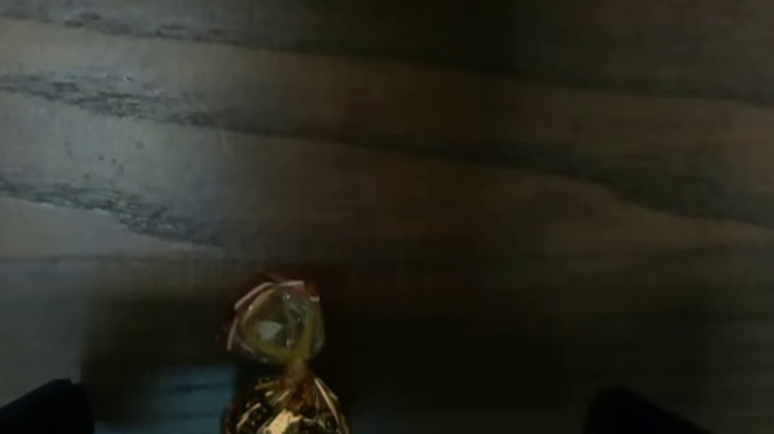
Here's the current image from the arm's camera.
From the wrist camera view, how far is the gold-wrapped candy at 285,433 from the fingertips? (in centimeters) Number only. 1.4
